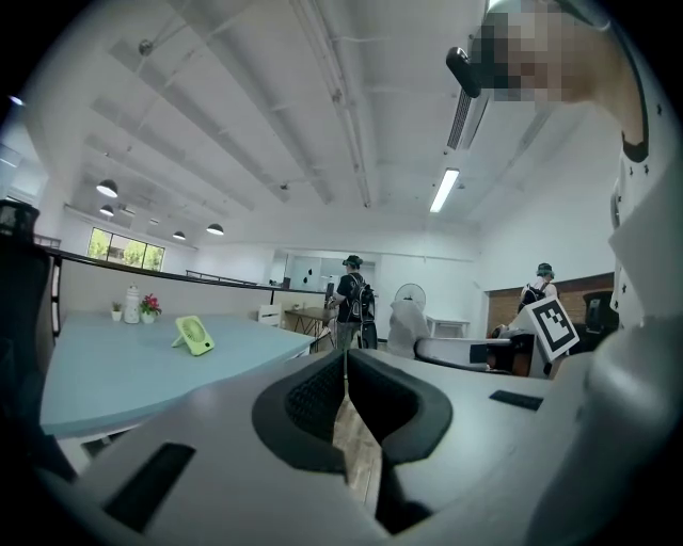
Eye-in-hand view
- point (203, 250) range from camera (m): 4.94
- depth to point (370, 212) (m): 4.14
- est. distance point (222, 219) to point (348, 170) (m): 4.97
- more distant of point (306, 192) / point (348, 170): point (306, 192)
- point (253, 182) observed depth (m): 3.58
